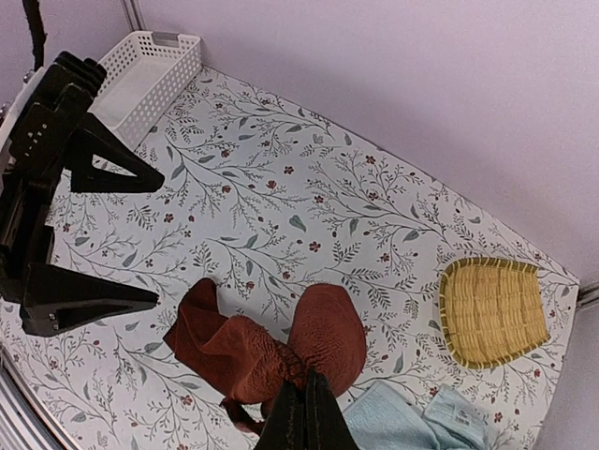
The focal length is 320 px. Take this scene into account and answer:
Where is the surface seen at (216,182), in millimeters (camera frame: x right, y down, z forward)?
(-139, -67, 513)

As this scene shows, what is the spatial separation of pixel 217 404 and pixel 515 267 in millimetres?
491

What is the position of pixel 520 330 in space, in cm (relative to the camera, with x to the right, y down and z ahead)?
(34.4, 16.8, 39.8)

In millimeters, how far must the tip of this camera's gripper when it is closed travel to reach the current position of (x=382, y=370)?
353

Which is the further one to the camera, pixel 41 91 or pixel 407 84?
pixel 407 84

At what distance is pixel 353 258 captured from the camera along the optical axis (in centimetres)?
46.5

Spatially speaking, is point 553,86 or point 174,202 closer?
point 553,86

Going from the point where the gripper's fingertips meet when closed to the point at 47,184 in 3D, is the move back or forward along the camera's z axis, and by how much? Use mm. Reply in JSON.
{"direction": "forward", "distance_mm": 42}

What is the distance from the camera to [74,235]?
1.500 ft

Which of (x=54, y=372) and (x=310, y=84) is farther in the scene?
(x=310, y=84)

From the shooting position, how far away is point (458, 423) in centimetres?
33.0

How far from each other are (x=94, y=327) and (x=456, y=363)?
0.540 metres

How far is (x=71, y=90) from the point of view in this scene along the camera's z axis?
3.40 inches

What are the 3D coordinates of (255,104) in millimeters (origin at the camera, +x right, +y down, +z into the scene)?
(-89, -233, 596)

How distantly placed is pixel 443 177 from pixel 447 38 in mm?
253

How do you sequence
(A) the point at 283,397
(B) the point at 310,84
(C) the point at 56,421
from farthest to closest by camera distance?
(B) the point at 310,84, (C) the point at 56,421, (A) the point at 283,397

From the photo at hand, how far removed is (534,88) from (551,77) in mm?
29

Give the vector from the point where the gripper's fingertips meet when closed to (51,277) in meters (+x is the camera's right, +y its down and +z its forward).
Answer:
(-0.119, -0.026, 0.024)

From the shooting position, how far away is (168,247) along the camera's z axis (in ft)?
1.508

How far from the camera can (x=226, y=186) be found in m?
0.510

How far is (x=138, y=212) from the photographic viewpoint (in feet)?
1.583

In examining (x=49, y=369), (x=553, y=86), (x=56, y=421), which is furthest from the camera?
(x=49, y=369)

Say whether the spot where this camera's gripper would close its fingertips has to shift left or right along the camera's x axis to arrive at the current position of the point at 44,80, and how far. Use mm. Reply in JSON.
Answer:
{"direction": "left", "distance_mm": 93}

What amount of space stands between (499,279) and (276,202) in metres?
0.381

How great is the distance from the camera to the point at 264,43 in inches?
20.22

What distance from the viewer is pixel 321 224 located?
48.7 cm

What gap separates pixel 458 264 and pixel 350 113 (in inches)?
12.30
